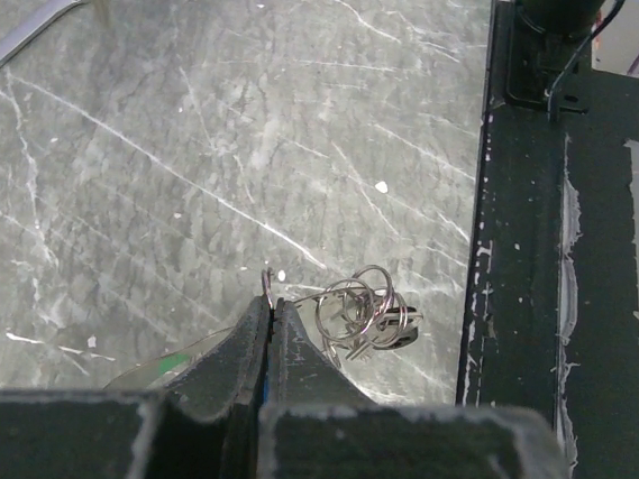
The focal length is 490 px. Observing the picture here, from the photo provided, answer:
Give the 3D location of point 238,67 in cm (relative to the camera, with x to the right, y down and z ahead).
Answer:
(-7.2, -15.1, 42.7)

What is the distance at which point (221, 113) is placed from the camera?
40.8 centimetres

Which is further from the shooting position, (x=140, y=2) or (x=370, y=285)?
(x=140, y=2)

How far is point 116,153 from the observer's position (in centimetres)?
39.1

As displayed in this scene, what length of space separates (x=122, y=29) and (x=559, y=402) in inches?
18.47

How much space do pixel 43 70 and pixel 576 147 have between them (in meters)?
0.460

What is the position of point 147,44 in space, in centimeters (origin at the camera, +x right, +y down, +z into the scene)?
(-15.6, -17.7, 43.5)

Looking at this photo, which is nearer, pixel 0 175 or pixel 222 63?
pixel 0 175

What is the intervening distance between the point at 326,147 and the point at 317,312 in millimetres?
140

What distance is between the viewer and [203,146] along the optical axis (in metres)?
0.395

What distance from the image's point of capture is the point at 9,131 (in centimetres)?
39.6

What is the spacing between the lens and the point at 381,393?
1.071 ft

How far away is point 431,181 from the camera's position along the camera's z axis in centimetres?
38.9

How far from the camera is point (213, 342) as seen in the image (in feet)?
1.098

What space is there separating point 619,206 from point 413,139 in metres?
0.164

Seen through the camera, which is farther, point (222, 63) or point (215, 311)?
point (222, 63)

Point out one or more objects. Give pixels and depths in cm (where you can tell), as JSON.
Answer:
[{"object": "black rail", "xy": [523, 314], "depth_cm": 34.8}, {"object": "keyring", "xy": [357, 310]}]

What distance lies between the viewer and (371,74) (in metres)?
0.428
